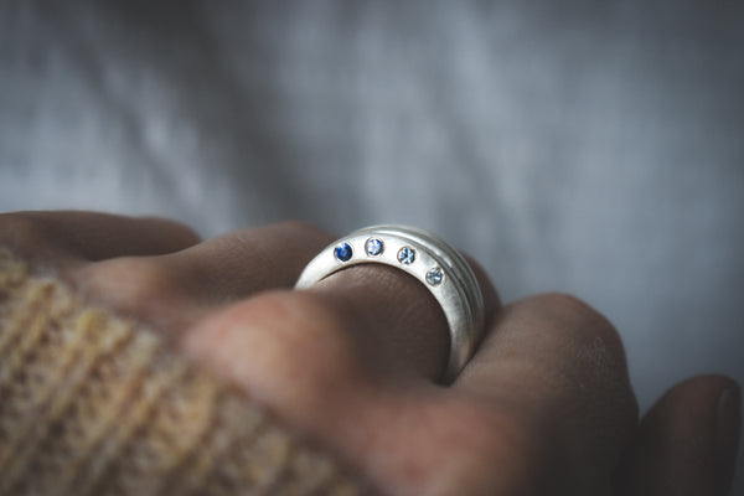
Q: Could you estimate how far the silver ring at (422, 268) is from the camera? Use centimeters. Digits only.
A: 11.2
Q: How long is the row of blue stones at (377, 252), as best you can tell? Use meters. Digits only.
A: 0.011
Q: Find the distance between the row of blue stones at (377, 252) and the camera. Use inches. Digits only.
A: 4.4
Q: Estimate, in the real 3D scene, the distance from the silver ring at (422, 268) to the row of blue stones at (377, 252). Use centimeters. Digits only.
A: 0.5
